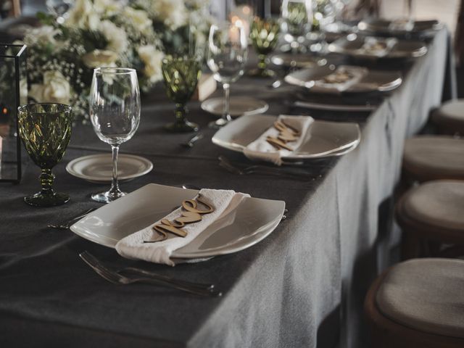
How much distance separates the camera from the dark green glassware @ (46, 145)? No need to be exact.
1.5 m.
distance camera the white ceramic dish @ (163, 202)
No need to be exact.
It's 1.5 m away.
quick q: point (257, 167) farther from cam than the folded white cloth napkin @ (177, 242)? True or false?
True
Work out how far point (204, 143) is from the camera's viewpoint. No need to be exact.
Its depth is about 1.9 m.
